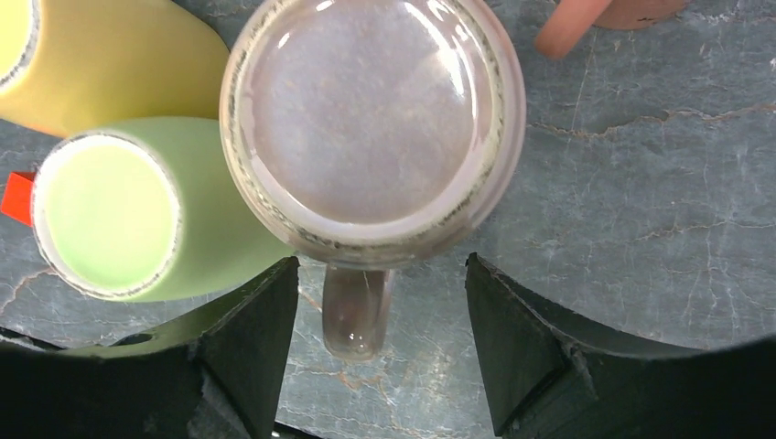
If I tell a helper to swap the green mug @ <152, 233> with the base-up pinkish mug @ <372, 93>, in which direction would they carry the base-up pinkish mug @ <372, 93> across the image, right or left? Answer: left
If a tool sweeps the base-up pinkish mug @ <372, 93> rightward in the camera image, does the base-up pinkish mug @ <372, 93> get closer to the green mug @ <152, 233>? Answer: no
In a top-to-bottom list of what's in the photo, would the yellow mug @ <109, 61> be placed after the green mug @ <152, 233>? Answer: no
